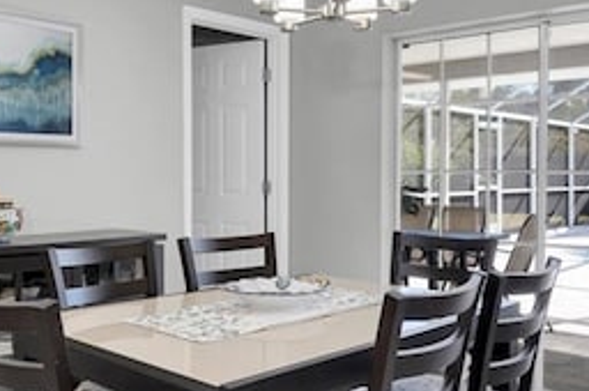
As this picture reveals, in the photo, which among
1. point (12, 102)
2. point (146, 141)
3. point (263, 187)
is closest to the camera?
point (12, 102)

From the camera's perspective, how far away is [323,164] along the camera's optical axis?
471 cm

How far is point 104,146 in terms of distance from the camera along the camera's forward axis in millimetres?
3806

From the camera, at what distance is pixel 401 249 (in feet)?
9.67

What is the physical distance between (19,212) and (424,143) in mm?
2392

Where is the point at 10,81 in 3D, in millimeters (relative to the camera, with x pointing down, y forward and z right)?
(-556, 3359, -1391)

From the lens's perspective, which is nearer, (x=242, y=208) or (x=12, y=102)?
(x=12, y=102)

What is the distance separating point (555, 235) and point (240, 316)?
2399 millimetres

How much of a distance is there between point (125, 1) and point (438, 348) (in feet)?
9.66

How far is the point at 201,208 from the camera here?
5.05m

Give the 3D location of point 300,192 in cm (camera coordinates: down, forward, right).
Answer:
(-2, 483, 3)

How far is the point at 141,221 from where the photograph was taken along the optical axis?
3999mm

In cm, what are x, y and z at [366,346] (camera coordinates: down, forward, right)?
(38, 177, 18)

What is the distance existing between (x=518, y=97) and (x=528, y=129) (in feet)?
0.61

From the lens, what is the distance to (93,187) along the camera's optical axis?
375cm

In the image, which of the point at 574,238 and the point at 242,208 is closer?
the point at 574,238

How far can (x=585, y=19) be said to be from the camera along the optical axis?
3.73 metres

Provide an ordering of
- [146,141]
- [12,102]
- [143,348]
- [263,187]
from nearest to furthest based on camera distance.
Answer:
[143,348] → [12,102] → [146,141] → [263,187]

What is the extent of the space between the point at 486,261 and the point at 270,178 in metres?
2.25

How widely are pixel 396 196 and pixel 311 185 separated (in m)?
0.62

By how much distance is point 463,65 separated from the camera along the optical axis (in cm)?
414

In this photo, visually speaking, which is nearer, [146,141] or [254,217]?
[146,141]

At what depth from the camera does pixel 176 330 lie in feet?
6.29
